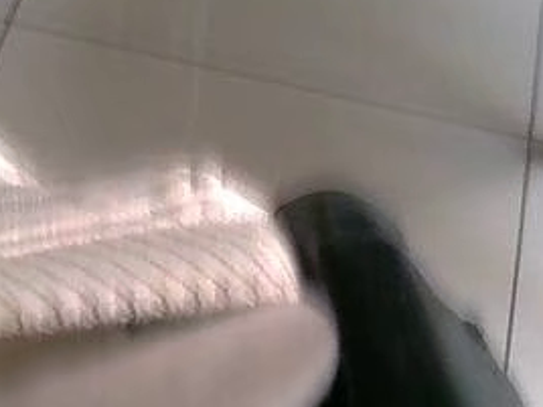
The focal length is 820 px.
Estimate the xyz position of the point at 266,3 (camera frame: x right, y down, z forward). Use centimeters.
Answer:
(-0.7, -21.6, 89.5)

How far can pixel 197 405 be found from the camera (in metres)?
0.087

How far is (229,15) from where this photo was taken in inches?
34.78

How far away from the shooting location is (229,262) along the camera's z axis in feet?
0.294

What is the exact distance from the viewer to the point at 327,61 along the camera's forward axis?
876 millimetres

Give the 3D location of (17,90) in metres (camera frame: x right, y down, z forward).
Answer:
(-0.263, -0.117, 0.826)

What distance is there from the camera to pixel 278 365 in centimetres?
8.9

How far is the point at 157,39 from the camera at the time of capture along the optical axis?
2.833ft

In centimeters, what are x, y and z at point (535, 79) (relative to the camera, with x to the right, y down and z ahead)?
(27.5, -12.9, 89.5)

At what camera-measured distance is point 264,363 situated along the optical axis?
8.9cm

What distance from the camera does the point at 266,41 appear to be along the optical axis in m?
0.877

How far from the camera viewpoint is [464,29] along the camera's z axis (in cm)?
91.0
